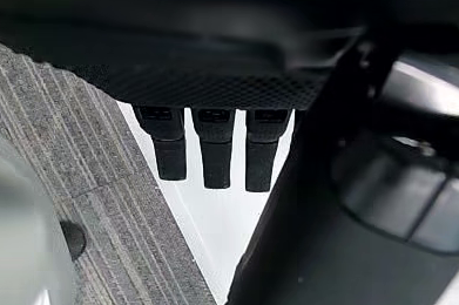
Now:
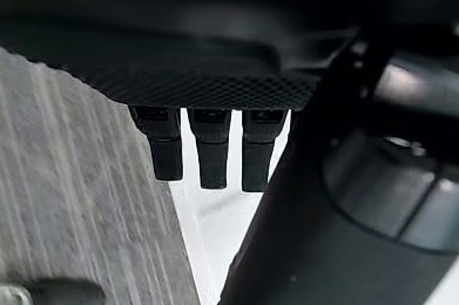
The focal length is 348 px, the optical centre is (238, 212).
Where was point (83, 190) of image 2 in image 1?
[39, 141]
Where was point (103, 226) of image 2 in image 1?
[67, 176]
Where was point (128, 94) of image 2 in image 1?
on the gripper
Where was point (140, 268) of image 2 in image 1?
[114, 210]
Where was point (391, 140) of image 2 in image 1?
on the gripper
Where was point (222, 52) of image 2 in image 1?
on the gripper
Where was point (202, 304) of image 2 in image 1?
[183, 235]
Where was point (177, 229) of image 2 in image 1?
[144, 167]
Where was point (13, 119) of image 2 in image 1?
out of view
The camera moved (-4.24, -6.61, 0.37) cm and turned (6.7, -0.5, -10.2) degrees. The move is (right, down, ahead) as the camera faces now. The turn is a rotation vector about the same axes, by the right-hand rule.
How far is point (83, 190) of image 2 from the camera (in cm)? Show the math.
Same point in image 1: (39, 141)
Lens distortion: small
Corrected for the turn = (39, 141) rotated by (-6.7, 0.5, 10.2) degrees = (59, 150)
Disparity in y = 150 - 190 = -40 px
Pixels from centre = 150 - 212 = -62 px
Depth = (focal length · move down - pixels from centre · move ahead) / disparity = (348 · (-6.61) - (-62) · 0.37) / (-40) = (-2300.28 - (-22.94)) / (-40) = -2277.34 / (-40) = 56.9 cm
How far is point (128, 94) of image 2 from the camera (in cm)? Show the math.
Same point in image 1: it moves with the camera, so can't triangulate
Depth ≈ 8.2 cm
